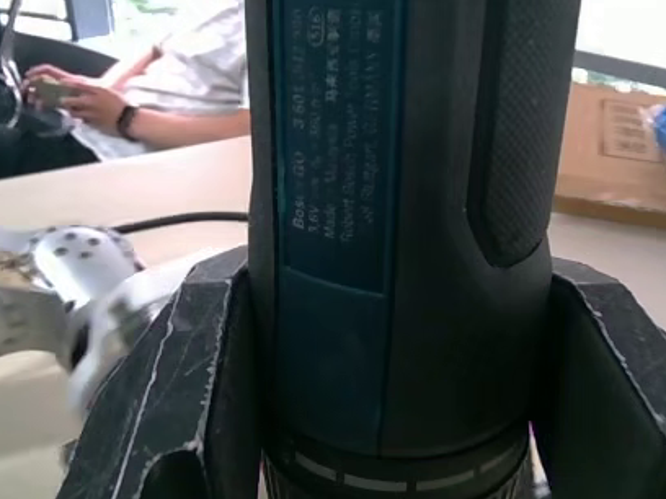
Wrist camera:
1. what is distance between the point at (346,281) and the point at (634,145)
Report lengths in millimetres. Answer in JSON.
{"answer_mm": 690}
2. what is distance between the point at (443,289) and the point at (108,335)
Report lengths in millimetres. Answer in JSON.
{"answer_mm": 241}
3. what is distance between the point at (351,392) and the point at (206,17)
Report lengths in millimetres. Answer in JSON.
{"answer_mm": 1265}
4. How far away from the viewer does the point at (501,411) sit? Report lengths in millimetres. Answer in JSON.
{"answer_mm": 77}
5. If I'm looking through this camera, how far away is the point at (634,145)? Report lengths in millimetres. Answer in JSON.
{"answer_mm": 668}
